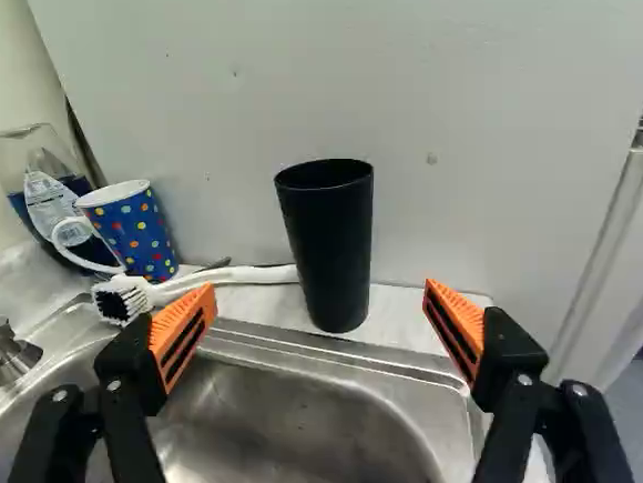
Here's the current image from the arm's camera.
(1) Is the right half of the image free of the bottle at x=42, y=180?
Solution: Yes.
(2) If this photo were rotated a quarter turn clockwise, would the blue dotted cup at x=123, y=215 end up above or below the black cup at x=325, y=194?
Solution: Above.
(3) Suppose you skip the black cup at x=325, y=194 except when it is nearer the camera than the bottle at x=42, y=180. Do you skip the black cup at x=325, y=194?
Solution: No.
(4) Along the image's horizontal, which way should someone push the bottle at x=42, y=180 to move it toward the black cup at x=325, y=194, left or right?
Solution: Right.
